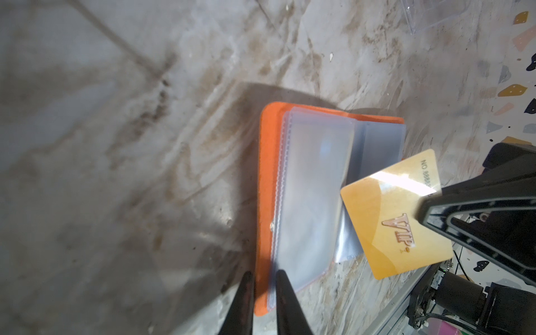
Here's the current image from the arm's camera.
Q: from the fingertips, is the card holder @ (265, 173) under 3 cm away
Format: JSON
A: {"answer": false}
